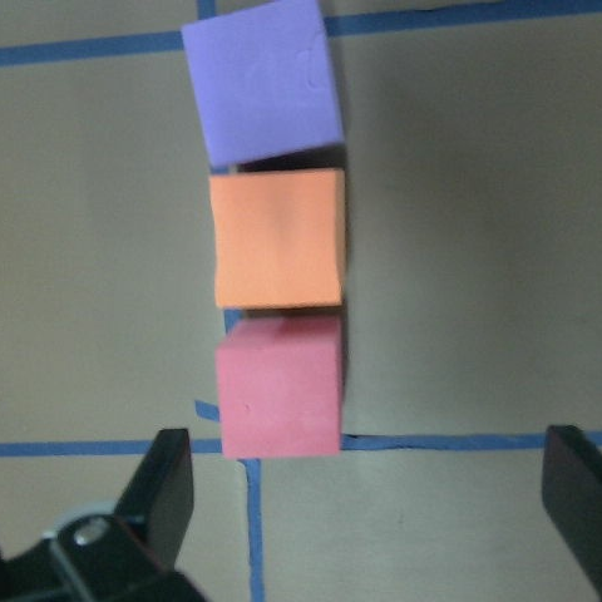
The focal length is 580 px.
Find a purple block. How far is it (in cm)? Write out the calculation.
Pixel: (260, 63)
Endpoints: (196, 95), (330, 67)
Apparent size = √((330 − 196)² + (95 − 67)²) = 137 px
Real size ≈ 5.6 cm
Distance = focal length × real size ÷ apparent size = 580 × 5.6 ÷ 137 = 23.7 cm
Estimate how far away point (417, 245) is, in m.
0.300
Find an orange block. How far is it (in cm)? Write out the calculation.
Pixel: (280, 220)
Endpoints: (276, 172), (282, 306)
Apparent size = √((282 − 276)² + (306 − 172)²) = 134 px
Real size ≈ 5.9 cm
Distance = focal length × real size ÷ apparent size = 580 × 5.9 ÷ 134 = 25.5 cm
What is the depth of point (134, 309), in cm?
32.2
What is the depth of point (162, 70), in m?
0.299
